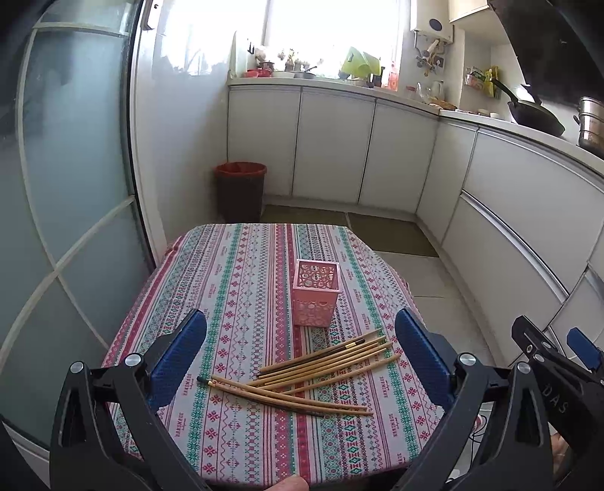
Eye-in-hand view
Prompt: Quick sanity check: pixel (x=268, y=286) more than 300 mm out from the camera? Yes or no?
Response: Yes

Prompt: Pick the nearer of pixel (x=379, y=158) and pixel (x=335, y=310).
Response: Pixel (x=335, y=310)

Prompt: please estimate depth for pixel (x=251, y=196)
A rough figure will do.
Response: 1269 mm

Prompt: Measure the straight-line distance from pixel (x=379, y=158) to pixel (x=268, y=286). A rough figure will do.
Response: 1197 mm

